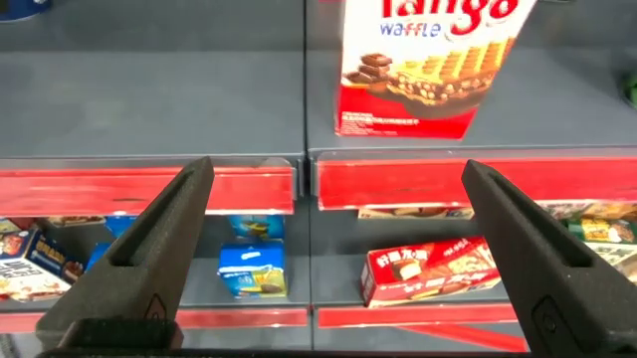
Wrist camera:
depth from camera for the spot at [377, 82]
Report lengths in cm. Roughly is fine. About 20 centimeters from the camera.
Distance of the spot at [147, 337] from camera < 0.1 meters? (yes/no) yes
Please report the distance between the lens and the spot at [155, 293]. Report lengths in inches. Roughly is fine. 3 inches or so.
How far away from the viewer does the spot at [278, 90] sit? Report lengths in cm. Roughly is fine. I'd say 28 centimeters.
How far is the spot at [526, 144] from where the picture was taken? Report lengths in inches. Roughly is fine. 10 inches from the camera.
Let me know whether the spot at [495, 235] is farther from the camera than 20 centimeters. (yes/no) no
